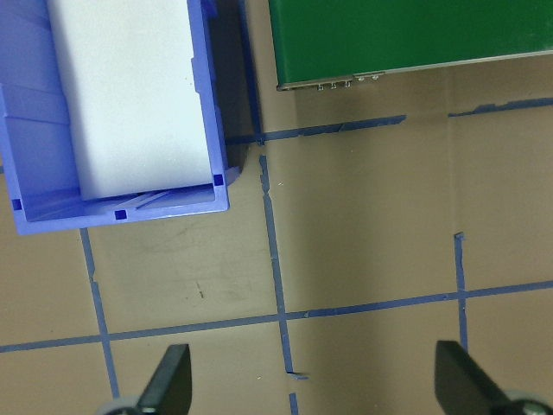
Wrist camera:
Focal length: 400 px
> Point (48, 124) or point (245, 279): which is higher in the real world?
Point (48, 124) is higher.
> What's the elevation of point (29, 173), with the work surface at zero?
Its height is 12.1 cm.
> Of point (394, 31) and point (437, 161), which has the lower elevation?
It's point (437, 161).
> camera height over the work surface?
It's 50.2 cm up.
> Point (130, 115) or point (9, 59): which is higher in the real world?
It's point (9, 59).
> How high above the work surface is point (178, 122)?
It's 3.2 cm up.
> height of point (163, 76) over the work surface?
Its height is 3.1 cm.
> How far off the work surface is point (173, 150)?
It's 3.3 cm up.
